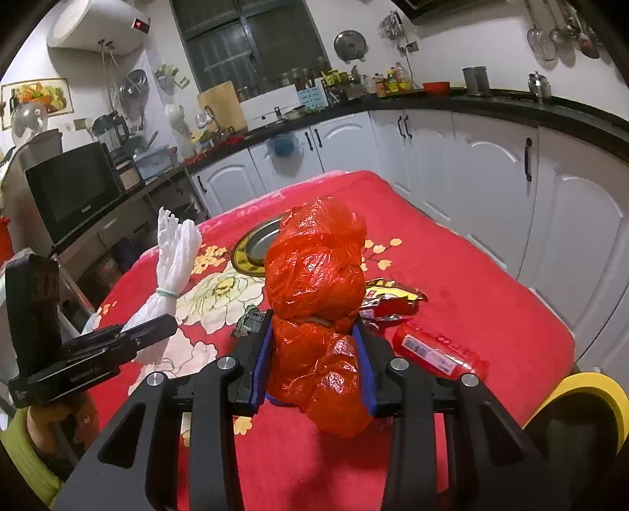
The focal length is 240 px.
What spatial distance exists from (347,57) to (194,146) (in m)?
1.524

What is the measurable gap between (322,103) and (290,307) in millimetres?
2101

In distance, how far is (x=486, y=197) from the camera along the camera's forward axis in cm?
68.9

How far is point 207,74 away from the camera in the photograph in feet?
5.101

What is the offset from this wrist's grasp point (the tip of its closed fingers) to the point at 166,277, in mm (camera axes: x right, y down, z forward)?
(-125, -20, 47)

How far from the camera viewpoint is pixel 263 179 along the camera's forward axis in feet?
4.924

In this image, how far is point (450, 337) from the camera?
202 mm

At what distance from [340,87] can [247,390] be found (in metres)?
2.134

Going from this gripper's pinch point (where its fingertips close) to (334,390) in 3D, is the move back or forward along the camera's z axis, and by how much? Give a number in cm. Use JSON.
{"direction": "back", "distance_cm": 4.3}

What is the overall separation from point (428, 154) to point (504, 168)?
0.480 m

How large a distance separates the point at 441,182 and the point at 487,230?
0.331m

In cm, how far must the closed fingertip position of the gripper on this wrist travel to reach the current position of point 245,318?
18.3

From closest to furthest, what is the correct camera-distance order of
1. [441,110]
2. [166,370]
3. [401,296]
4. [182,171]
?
[401,296]
[166,370]
[441,110]
[182,171]

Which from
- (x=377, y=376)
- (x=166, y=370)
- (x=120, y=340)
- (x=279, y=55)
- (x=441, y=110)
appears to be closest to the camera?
(x=377, y=376)

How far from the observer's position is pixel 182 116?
4.817 feet

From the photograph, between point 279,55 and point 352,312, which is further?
point 279,55

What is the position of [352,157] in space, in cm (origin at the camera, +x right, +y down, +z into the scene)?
(26.3, -67.8, 150.8)

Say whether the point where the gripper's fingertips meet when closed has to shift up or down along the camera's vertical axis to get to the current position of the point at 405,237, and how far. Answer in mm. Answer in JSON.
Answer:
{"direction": "up", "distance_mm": 67}

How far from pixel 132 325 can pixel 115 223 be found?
4.289ft

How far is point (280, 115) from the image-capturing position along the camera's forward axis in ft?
5.748

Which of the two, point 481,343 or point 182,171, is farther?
point 182,171

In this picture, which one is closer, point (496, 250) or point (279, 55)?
point (496, 250)

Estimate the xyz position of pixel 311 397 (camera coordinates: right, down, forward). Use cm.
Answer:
(-0.1, 5.9, 9.0)

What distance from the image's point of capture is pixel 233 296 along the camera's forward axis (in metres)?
0.346

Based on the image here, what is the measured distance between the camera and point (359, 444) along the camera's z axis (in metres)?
0.151

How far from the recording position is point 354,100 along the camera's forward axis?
5.263 ft

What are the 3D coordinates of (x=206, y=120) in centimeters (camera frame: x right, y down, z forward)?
(-75.4, -97.3, 138.5)
